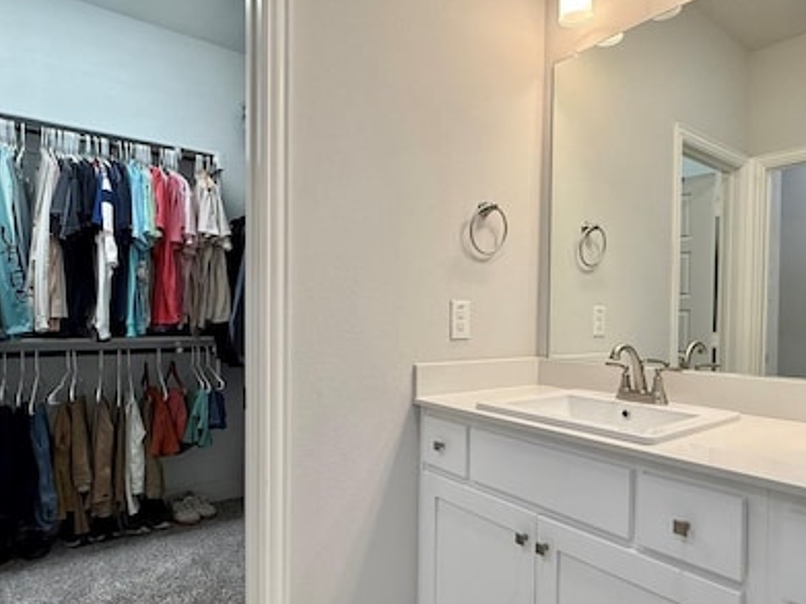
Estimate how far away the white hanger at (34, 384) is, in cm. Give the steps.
Opposite edges: (38, 354), (31, 415)
True span ≈ 30.4 cm
Apparent span = √((38 - 31)² + (415 - 354)²) = 61 px
Focal length ≈ 550 px
Distance from the camera = focal length · true span / apparent span = 550 · 30.4 / 61 = 274.1 cm
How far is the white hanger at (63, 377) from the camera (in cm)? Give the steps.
Opposite edges: (69, 354), (46, 404)
True span ≈ 27.7 cm
Apparent span = √((69 - 46)² + (404 - 354)²) = 55 px
Distance from the camera = focal length · true span / apparent span = 550 · 27.7 / 55 = 277.0 cm
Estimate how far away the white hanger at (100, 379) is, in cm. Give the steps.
Opposite edges: (101, 351), (99, 402)
True span ≈ 26.9 cm
Apparent span = √((101 - 99)² + (402 - 351)²) = 51 px
Distance from the camera = focal length · true span / apparent span = 550 · 26.9 / 51 = 290.1 cm
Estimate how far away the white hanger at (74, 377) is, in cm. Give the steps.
Opposite edges: (73, 354), (72, 402)
True span ≈ 24.6 cm
Apparent span = √((73 - 72)² + (402 - 354)²) = 48 px
Distance from the camera = focal length · true span / apparent span = 550 · 24.6 / 48 = 281.9 cm
